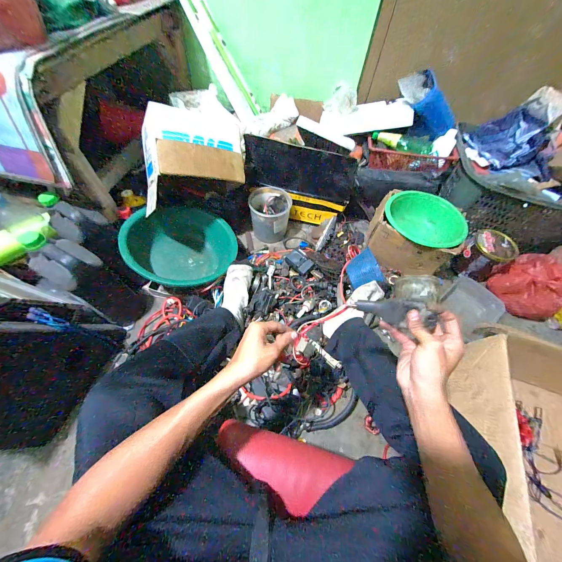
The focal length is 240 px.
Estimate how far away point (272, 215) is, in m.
0.916
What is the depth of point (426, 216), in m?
0.811
